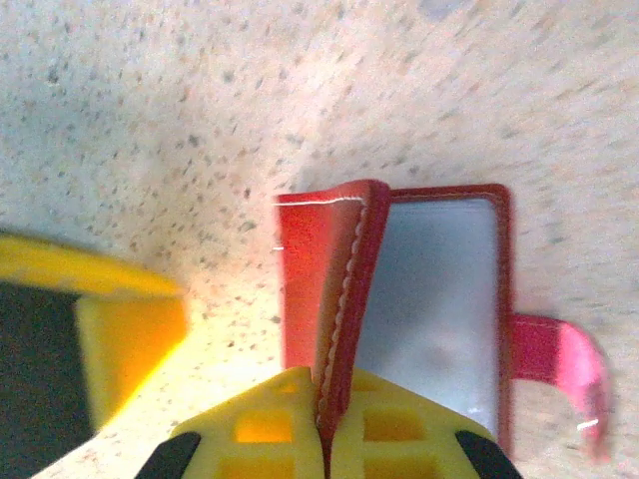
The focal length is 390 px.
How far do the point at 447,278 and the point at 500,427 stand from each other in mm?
54

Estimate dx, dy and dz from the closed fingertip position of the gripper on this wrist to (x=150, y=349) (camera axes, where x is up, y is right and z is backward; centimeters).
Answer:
(0.4, -5.0, -1.9)

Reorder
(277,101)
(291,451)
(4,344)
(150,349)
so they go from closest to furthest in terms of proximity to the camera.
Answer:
(291,451)
(4,344)
(150,349)
(277,101)

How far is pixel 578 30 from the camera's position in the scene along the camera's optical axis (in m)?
0.11

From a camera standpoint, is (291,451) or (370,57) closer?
(291,451)

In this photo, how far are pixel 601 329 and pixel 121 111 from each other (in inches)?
7.36

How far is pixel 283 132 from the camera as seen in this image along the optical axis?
13.7 cm

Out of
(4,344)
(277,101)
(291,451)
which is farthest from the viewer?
(277,101)

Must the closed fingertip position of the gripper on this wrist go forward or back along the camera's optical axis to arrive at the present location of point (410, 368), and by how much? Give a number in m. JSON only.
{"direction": "forward", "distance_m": 0.038}

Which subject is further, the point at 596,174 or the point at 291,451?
the point at 596,174

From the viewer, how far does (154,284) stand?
147 millimetres

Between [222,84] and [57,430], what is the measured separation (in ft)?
0.38

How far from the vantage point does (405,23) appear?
0.400ft

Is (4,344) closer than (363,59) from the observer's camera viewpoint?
Yes

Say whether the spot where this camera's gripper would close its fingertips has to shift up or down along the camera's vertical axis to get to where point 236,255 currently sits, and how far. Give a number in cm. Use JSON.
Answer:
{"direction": "up", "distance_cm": 3.0}

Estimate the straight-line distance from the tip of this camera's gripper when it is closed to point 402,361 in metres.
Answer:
0.05

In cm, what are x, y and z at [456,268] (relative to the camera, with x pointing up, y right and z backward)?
(-0.8, 4.3, -12.5)

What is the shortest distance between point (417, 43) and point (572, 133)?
5.4 cm

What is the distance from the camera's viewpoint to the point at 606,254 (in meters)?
0.12

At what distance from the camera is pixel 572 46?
0.364ft

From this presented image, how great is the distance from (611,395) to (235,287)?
0.429 ft

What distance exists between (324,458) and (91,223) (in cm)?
15.1

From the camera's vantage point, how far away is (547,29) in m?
0.11

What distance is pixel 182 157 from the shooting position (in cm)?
15.0

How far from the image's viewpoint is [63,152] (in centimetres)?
16.5

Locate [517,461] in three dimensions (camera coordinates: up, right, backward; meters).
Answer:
(-0.074, 0.067, -0.131)

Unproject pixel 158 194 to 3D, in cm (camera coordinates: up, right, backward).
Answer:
(2.0, -6.5, -15.5)
